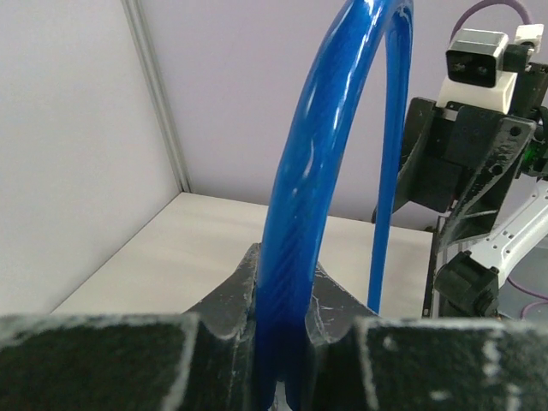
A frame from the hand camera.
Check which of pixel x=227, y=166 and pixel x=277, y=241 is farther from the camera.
pixel x=227, y=166
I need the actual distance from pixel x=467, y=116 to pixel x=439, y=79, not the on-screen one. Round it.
47 centimetres
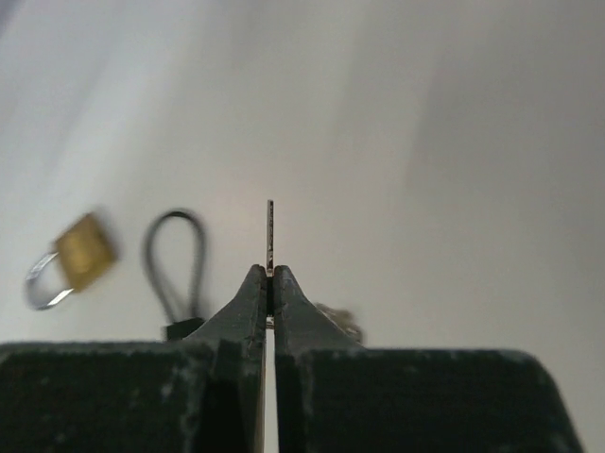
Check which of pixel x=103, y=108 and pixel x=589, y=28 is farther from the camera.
pixel x=103, y=108
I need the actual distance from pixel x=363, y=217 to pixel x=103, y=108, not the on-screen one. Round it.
34 centimetres
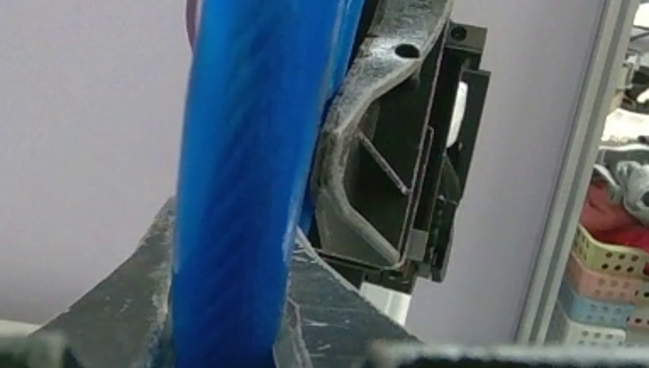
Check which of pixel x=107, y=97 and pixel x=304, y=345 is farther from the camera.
pixel x=107, y=97
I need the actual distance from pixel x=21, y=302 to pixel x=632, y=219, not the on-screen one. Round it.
77 centimetres
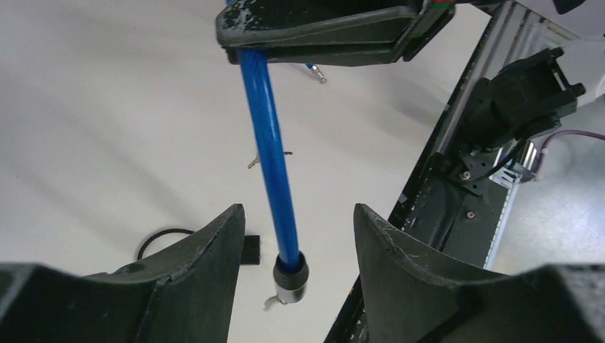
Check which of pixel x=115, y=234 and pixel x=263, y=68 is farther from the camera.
pixel x=115, y=234
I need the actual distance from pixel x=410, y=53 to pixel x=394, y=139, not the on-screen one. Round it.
31 centimetres
